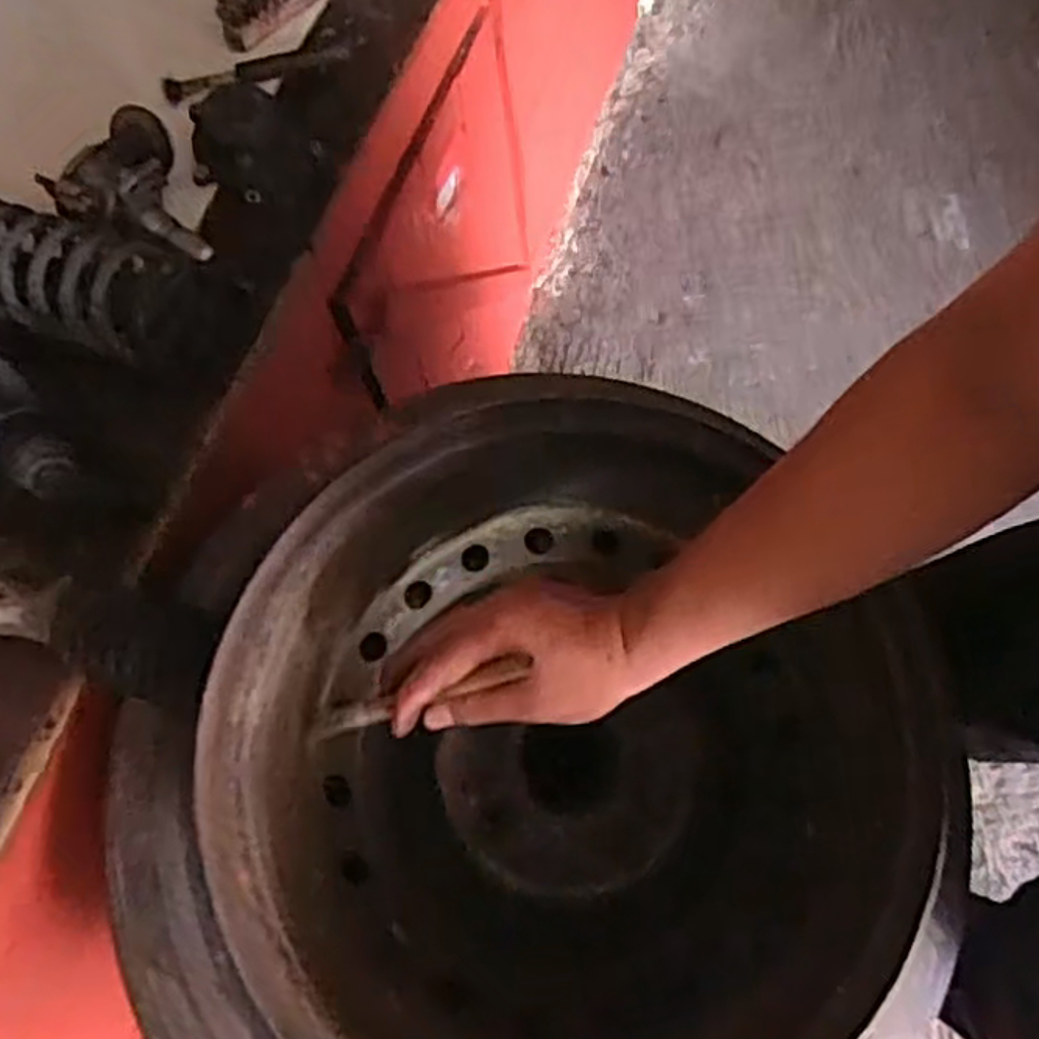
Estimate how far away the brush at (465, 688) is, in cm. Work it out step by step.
Edges: (314, 729), (529, 665)
Actual size parallel to the image plane: about 12.2 cm
Size in pixels = sqrt((529 - 314)^2 + (729 - 665)^2) = 224 px
Focal length: about 990 px
Distance = focal length * actual size / size in pixels = 990 * 12.2 / 224 = 53.9 cm
